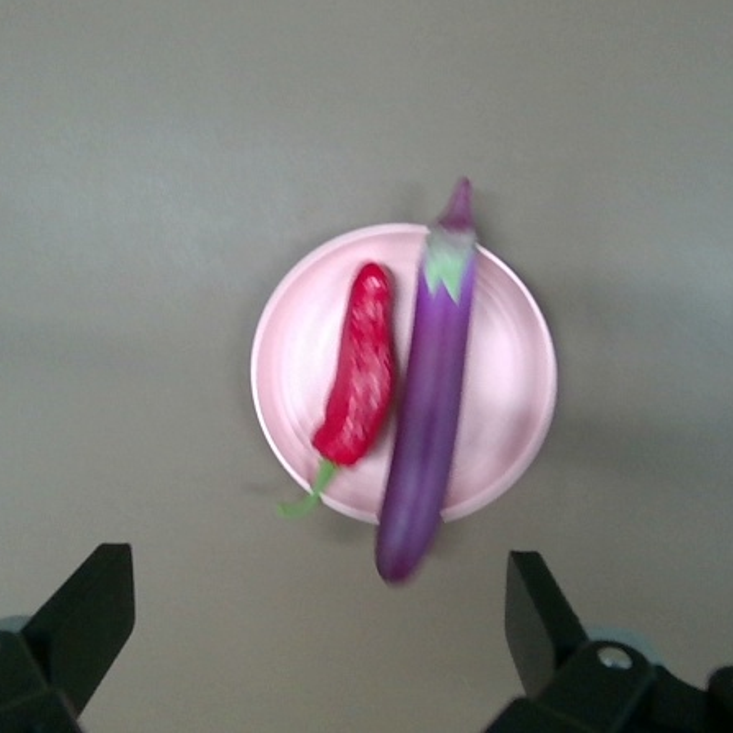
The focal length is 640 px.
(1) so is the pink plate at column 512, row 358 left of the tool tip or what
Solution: no
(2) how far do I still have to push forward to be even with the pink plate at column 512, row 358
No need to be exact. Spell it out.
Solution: ten inches
